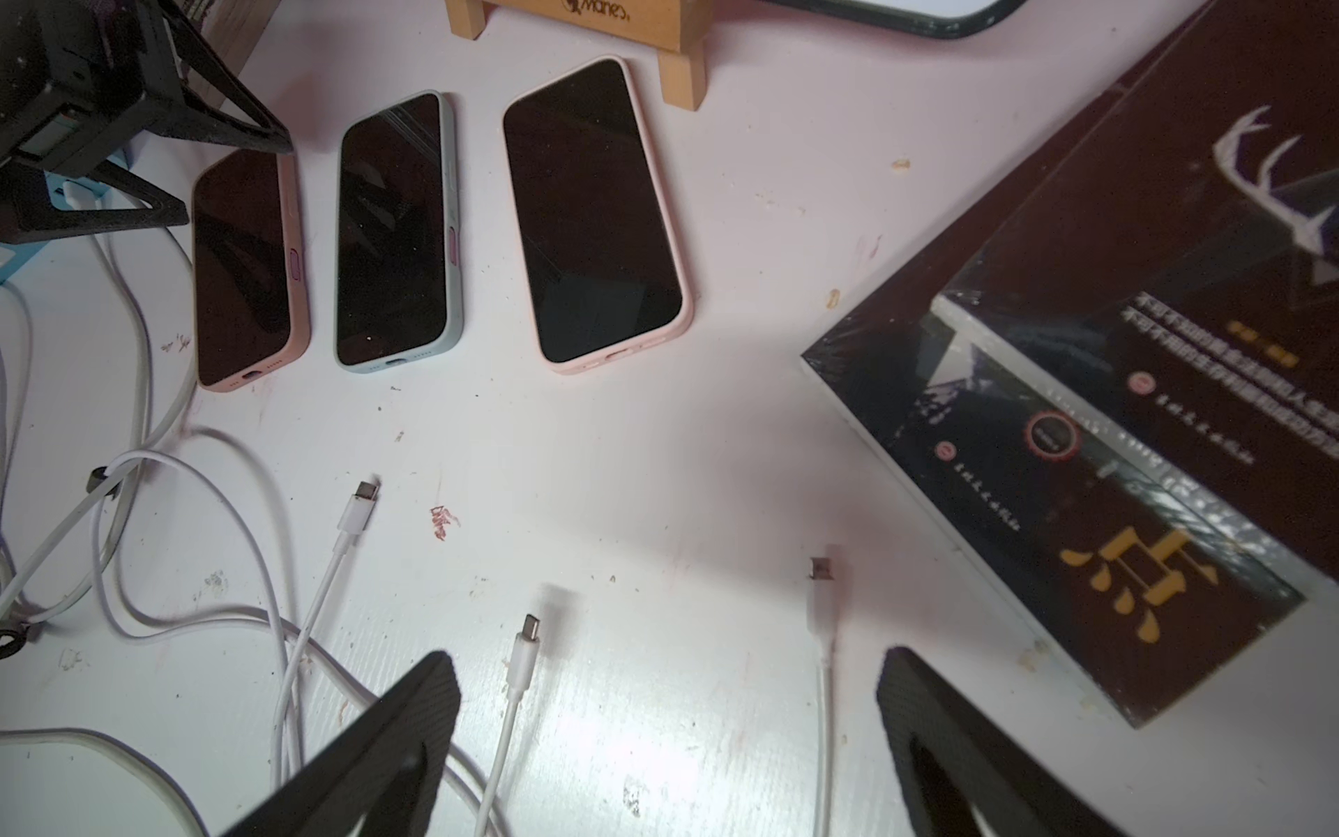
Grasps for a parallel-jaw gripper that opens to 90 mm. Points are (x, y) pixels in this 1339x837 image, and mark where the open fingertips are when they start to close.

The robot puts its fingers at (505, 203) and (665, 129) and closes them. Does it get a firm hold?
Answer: Yes

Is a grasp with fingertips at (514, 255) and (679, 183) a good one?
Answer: Yes

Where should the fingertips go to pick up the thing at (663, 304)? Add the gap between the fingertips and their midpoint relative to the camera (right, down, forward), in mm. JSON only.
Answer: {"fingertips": [[510, 247], [679, 177]], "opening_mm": 90, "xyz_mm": [-34, -91, 230]}

